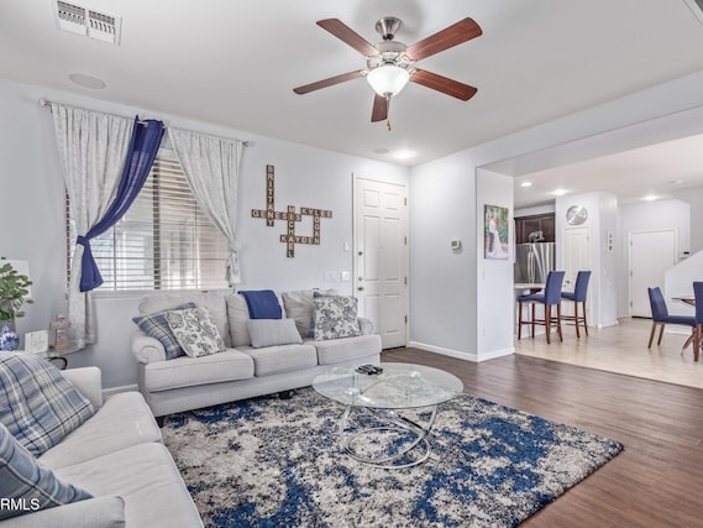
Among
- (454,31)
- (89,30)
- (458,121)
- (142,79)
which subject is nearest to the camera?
(454,31)

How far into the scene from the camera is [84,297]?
325cm

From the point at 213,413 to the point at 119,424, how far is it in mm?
1315

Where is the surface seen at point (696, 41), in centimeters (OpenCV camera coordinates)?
(230, -148, 256)

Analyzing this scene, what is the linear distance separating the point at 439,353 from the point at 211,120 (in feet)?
12.9

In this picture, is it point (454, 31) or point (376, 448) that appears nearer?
point (454, 31)

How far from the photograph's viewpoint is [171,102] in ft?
11.3

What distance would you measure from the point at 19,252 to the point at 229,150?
2.05 m

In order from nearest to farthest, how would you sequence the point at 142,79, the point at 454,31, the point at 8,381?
the point at 8,381, the point at 454,31, the point at 142,79

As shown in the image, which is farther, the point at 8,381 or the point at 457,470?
the point at 457,470

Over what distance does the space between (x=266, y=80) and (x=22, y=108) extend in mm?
2036

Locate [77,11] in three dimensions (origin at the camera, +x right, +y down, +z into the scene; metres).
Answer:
(-1.61, -1.48, 2.22)

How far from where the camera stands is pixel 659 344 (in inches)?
219

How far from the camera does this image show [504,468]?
2.16 meters

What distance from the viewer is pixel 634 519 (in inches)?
69.1

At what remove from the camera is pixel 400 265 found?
5.51 meters

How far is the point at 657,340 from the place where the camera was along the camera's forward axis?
578 cm

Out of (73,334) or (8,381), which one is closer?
(8,381)

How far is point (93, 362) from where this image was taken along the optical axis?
3.36 m

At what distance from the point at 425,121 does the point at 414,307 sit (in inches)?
105

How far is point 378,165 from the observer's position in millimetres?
5309

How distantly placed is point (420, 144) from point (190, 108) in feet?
8.35

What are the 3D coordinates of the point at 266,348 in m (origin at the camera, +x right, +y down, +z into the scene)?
(-0.75, 0.74, 3.36)
